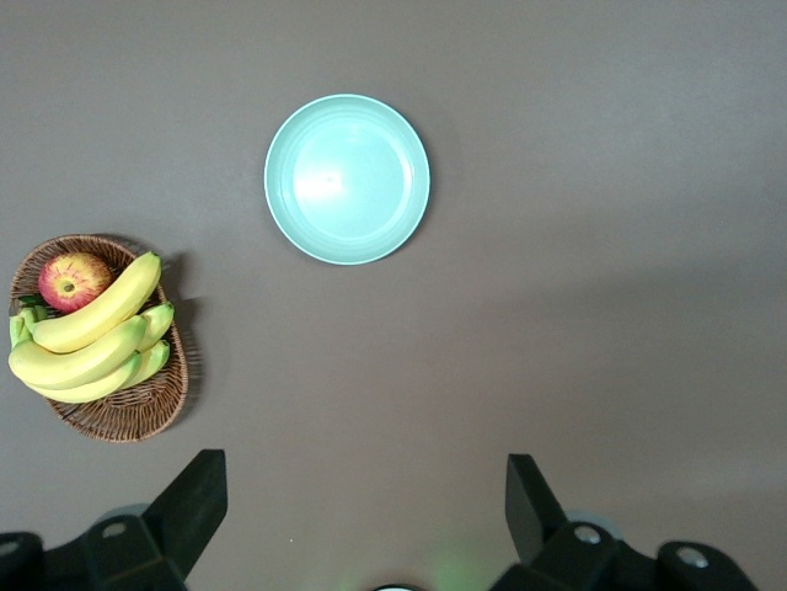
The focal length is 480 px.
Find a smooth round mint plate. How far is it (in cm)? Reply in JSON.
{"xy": [346, 163], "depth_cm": 58.2}
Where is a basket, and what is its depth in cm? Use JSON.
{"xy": [140, 411], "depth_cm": 64.5}
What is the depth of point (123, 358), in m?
0.547
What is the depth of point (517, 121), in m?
0.574
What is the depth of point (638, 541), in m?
0.684
